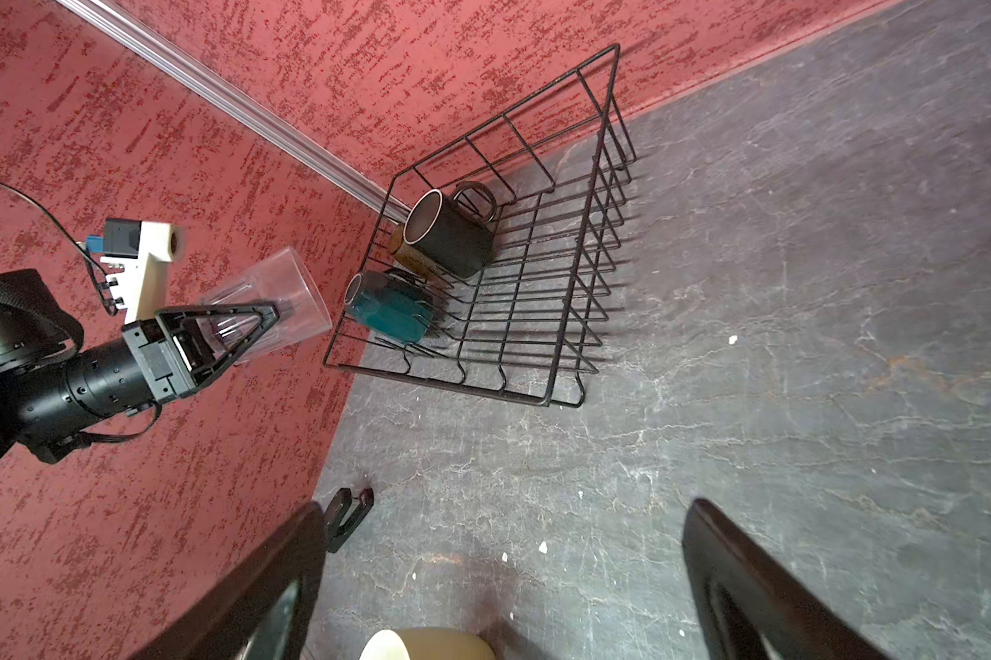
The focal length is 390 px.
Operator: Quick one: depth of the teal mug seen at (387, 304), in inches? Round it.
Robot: 22 in
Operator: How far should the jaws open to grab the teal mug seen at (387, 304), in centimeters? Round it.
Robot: 9 cm
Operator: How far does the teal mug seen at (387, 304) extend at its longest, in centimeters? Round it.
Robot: 13 cm
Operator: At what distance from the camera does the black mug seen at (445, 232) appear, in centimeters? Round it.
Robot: 51 cm
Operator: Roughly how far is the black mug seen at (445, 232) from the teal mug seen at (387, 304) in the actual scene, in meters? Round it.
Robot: 0.13 m
